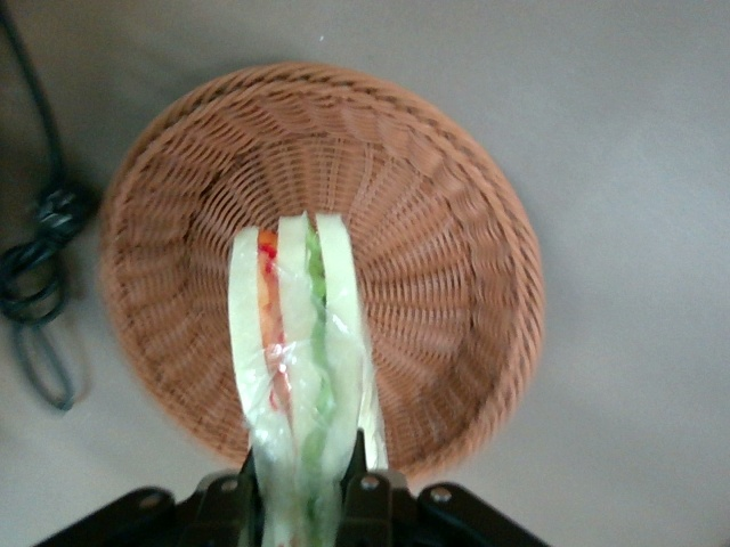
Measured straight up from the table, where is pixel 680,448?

0.0 inches

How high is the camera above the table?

12.0 inches

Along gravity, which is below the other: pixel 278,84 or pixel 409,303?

Pixel 409,303

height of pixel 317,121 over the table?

1.0 inches

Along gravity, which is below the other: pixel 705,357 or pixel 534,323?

Pixel 705,357

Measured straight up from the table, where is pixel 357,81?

1.9 inches

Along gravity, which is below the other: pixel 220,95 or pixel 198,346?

Pixel 198,346

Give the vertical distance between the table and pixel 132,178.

2.1 inches

